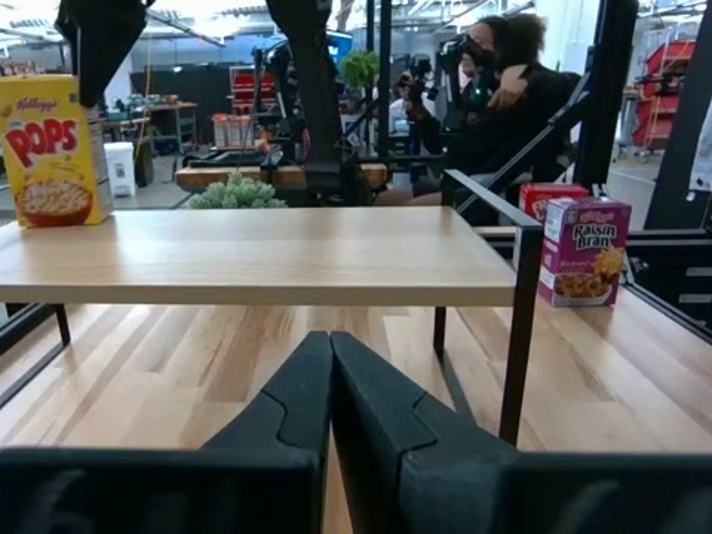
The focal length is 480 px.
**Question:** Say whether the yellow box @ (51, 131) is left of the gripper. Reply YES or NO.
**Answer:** YES

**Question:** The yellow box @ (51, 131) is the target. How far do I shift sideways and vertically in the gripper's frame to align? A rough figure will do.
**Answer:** 0.19 m left, 0.03 m up

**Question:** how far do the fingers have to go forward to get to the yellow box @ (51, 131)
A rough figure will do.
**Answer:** 0.28 m

